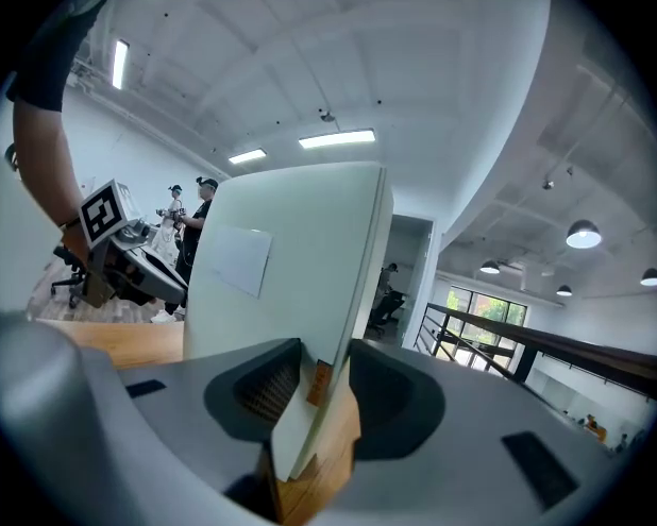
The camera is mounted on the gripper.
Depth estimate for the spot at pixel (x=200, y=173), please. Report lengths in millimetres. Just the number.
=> 3238
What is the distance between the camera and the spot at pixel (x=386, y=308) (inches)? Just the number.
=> 117.8
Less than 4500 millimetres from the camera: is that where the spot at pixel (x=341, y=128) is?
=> yes
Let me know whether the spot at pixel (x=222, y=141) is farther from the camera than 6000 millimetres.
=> no
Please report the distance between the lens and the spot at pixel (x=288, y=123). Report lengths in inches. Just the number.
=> 102.4
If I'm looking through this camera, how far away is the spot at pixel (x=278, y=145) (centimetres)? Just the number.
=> 322.9
